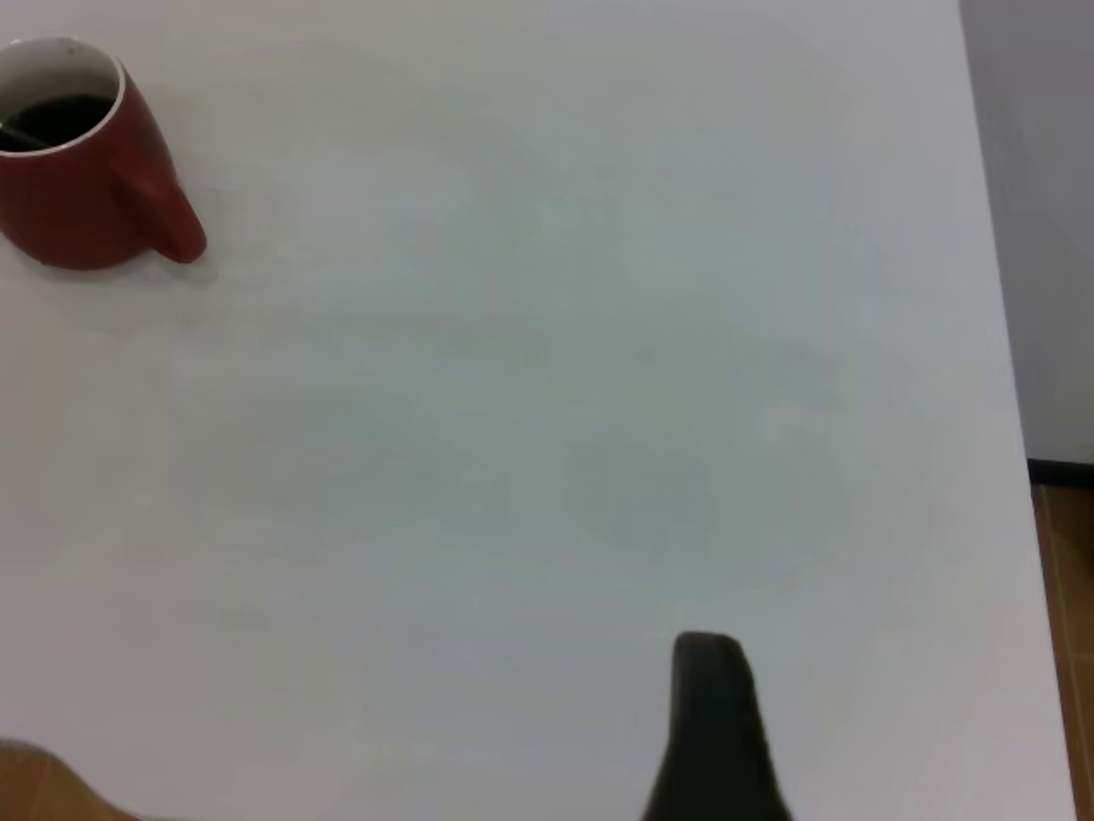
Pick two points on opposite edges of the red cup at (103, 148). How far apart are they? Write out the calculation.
Real span ≈ 10.9 cm
Endpoints: (103, 52), (103, 265)
Apparent span = 265 − 52 = 213 px
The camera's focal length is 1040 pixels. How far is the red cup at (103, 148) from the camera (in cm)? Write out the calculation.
Distance from the camera = focal length × real span ÷ apparent span = 1040 × 10.9 ÷ 213 = 53.2 cm
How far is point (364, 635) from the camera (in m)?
0.483
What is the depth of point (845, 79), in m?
0.665
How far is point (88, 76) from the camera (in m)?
0.540
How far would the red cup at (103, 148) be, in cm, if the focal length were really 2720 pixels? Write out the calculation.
Distance from the camera = focal length × real span ÷ apparent span = 2720 × 10.9 ÷ 213 = 139.2 cm
